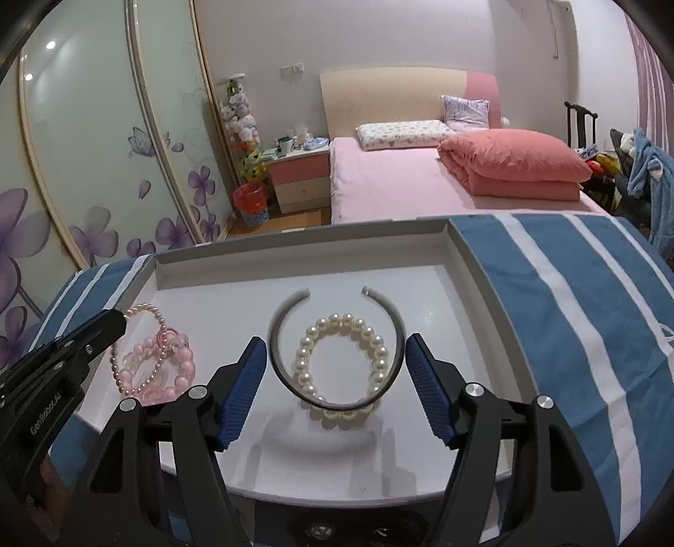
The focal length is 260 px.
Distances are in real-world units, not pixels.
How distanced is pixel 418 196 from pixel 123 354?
3.421 feet

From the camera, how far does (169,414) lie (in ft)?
0.208

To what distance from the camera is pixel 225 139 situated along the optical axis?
177.8 cm

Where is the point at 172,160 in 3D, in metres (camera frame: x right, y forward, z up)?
(-0.960, 1.199, 0.658)

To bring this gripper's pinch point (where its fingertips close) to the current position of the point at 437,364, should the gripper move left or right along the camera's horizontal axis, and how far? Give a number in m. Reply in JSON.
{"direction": "right", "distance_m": 0.037}

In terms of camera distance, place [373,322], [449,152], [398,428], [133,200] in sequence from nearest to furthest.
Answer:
[398,428], [373,322], [133,200], [449,152]

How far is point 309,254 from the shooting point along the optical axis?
0.789 ft

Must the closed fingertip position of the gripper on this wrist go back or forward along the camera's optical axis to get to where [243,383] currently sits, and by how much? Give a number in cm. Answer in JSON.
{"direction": "back", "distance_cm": 4.4}

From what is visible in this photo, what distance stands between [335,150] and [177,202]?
1.065 metres

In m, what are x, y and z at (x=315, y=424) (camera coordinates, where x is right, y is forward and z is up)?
(-0.013, 0.133, -0.088)

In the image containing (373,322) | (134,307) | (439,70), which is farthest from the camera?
(439,70)

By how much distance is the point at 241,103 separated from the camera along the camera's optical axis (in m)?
1.507

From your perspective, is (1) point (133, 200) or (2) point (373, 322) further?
(1) point (133, 200)

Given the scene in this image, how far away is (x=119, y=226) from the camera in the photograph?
84.3cm

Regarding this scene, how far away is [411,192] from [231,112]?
1469 millimetres

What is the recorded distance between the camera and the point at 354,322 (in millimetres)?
182

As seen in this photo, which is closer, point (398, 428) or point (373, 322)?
point (398, 428)

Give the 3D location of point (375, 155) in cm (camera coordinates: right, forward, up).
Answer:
(23.1, 141.6, 69.9)

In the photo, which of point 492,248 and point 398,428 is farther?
point 492,248

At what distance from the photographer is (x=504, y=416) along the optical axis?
61mm

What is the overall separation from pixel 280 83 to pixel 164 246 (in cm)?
146.7

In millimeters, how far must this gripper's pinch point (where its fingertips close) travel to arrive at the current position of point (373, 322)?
62

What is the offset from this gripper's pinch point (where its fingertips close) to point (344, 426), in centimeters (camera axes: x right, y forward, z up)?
(0.3, 0.1, -5.1)

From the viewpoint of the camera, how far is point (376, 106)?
64.94 inches

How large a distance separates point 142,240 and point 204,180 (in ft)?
2.476

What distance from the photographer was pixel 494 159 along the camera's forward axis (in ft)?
2.644

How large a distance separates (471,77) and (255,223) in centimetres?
210.4
